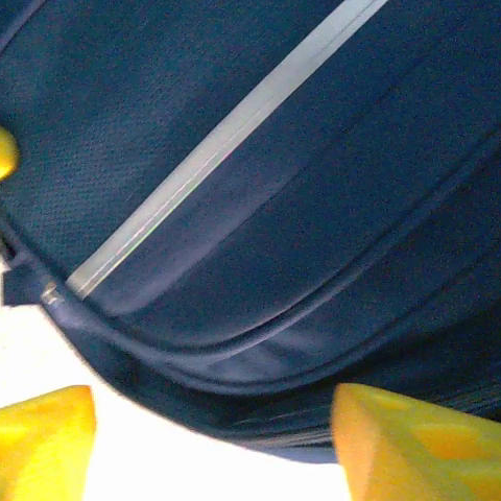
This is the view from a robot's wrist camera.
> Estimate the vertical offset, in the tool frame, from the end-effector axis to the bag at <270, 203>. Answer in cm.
up: 2.7 centimetres
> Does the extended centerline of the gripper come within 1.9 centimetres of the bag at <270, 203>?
no
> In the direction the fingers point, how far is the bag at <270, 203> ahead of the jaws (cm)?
approximately 6.3 centimetres
